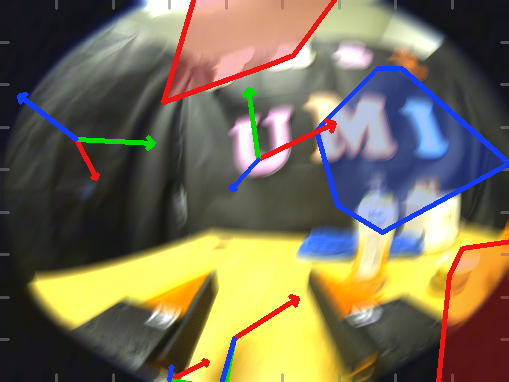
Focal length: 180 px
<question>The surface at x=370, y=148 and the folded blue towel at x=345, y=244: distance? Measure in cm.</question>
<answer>~48.7 cm</answer>
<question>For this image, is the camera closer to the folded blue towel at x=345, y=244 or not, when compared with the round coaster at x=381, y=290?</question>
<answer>nope</answer>
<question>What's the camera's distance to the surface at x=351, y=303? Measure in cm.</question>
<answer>~7.6 cm</answer>
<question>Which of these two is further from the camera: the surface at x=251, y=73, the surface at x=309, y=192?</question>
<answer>the surface at x=251, y=73</answer>
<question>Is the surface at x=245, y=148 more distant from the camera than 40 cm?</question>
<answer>yep</answer>
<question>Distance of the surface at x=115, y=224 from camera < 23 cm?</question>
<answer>nope</answer>
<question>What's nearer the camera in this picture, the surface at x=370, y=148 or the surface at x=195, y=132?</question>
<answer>the surface at x=370, y=148</answer>
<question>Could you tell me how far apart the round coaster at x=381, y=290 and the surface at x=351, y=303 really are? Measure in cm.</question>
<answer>~25.1 cm</answer>
